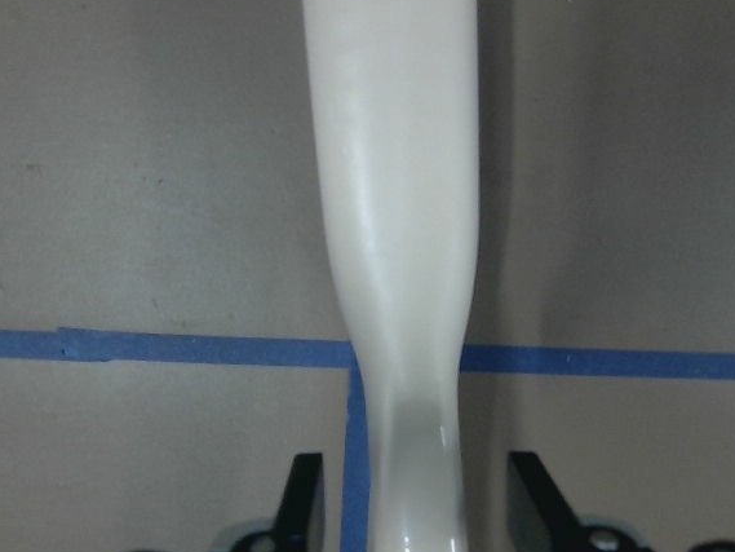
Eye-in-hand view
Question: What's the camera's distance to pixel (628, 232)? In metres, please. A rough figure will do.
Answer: roughly 0.20 m

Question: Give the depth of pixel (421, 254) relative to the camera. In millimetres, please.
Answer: roughly 133 mm

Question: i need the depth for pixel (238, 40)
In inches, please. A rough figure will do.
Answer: roughly 7 in

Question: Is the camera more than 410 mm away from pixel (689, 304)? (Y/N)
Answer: N

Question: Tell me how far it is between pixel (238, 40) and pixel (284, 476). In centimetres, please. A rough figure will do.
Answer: roughly 15 cm

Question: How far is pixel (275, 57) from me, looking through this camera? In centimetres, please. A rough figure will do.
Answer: roughly 18 cm

